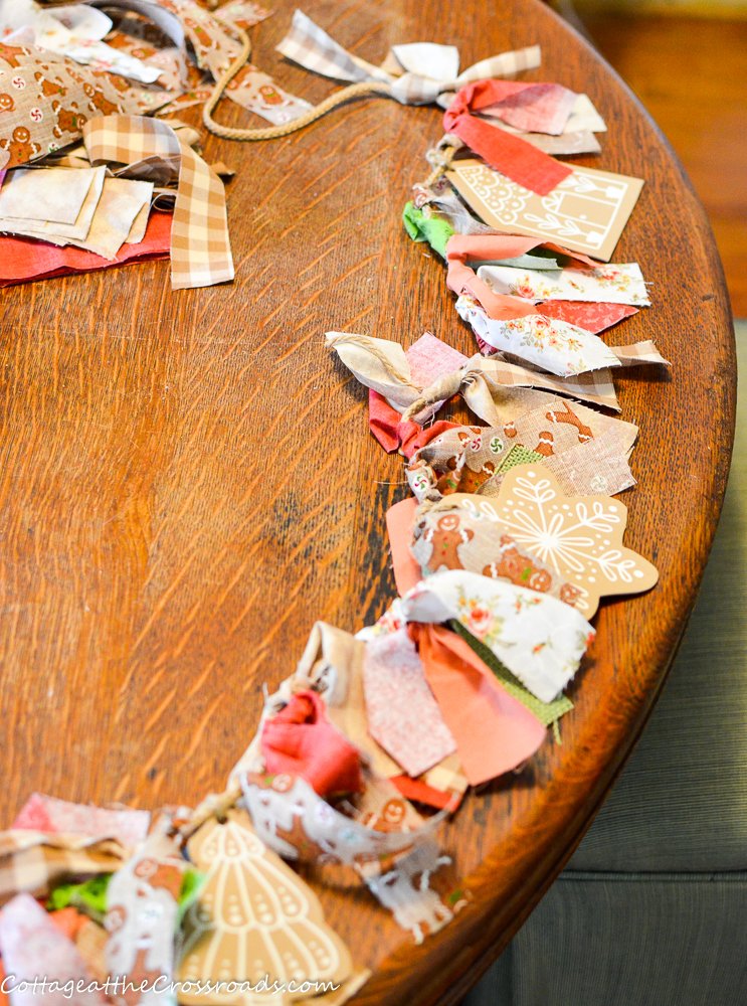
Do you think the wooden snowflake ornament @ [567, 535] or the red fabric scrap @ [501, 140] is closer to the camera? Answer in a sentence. Between the wooden snowflake ornament @ [567, 535] and the red fabric scrap @ [501, 140], the one closer to the camera is the wooden snowflake ornament.
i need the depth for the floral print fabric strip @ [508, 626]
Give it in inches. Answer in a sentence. Measured from the camera, the floral print fabric strip @ [508, 626] is 27.2 inches away.
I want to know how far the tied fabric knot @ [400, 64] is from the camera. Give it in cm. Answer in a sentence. From where the picture was taken, the tied fabric knot @ [400, 64] is about 98.4 centimeters away.
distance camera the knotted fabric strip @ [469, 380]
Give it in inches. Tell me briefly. The knotted fabric strip @ [469, 380] sits 31.2 inches from the camera.
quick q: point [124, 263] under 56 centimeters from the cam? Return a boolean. False
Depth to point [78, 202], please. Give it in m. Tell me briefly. Point [78, 202] lies at roughly 0.866 meters from the camera.
